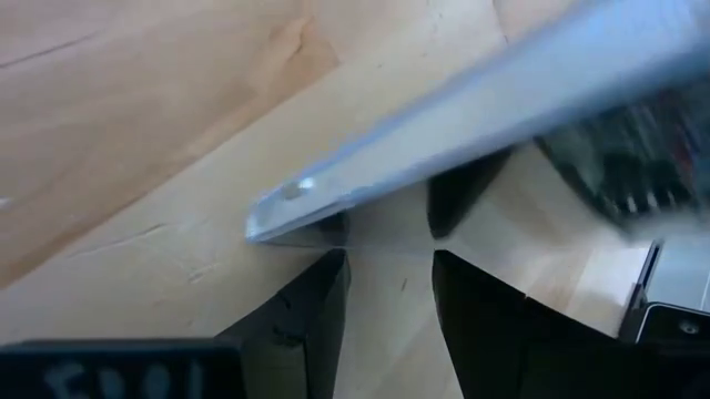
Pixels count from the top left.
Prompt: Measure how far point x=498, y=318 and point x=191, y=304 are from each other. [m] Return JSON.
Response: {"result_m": 0.081}

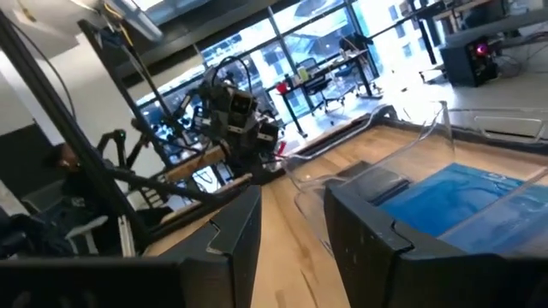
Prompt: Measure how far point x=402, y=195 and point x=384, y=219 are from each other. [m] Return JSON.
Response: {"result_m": 0.358}

